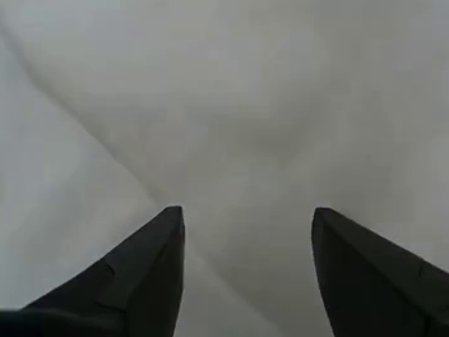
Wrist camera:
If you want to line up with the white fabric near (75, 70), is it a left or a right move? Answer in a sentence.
Relative to the end effector, the white fabric near (75, 70) falls on the left.
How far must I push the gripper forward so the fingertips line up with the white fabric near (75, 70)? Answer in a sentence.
Depth-wise, along the approach, the white fabric near (75, 70) lies in front of the fingers by 5.8 cm.
